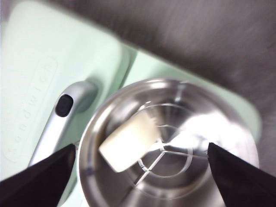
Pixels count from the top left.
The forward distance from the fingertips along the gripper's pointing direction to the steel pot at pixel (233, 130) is 3 cm.
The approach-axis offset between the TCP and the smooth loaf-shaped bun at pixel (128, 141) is 5 cm.
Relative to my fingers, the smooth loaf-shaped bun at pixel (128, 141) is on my left.
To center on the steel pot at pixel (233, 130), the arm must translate right.
